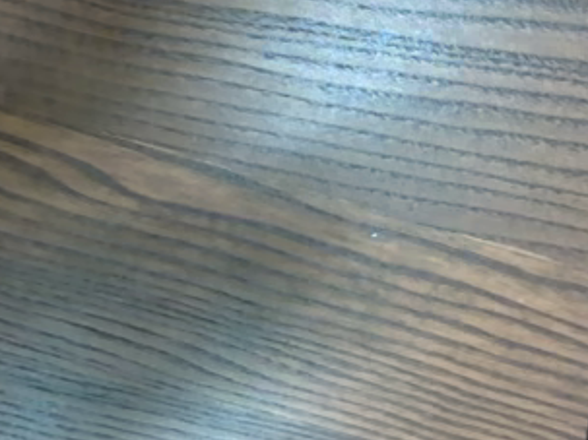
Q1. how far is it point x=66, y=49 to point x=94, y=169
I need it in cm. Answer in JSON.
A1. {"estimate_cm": 3.4}

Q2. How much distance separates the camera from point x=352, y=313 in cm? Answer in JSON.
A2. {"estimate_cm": 19.7}

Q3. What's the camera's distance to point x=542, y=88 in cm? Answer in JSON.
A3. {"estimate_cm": 18.7}

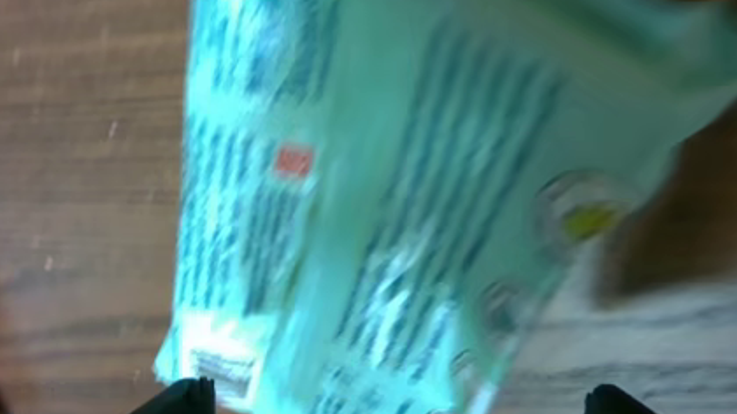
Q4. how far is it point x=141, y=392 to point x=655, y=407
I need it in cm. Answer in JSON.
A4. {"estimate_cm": 14.3}

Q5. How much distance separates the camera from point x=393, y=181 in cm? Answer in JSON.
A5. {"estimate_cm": 8.3}

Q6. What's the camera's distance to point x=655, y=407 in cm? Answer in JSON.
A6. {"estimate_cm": 11.2}

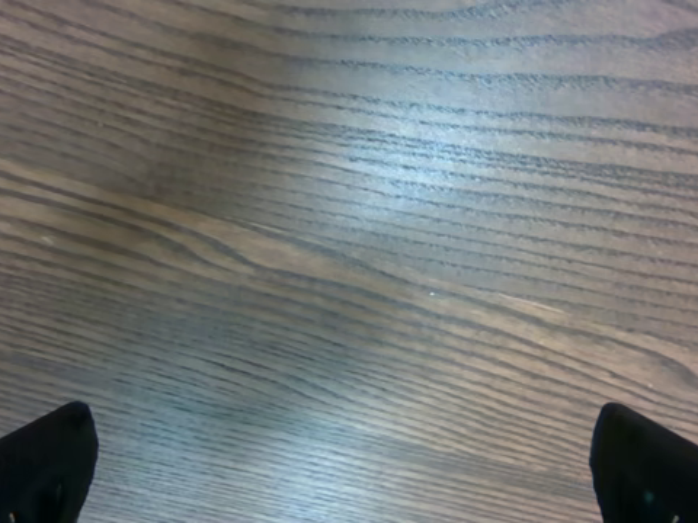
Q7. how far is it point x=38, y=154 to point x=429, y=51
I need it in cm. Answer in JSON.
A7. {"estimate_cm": 14.4}

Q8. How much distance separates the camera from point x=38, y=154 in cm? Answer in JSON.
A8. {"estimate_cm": 16.3}

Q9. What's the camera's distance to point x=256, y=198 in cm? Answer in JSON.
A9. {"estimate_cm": 17.4}

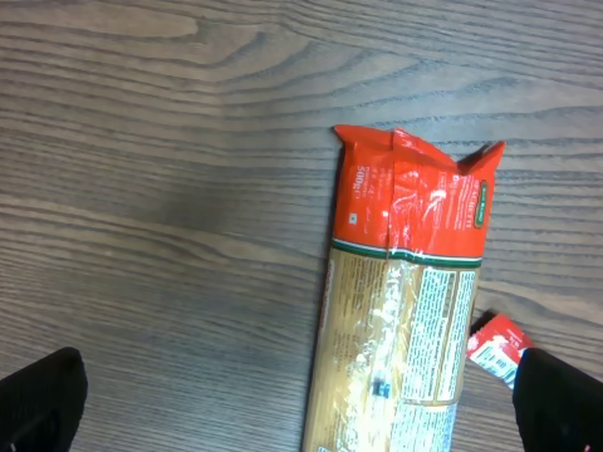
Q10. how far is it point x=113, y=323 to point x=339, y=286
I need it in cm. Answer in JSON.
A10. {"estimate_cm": 14.5}

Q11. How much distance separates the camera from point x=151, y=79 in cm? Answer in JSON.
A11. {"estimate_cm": 23.7}

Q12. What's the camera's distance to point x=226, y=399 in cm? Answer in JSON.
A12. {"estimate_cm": 25.9}

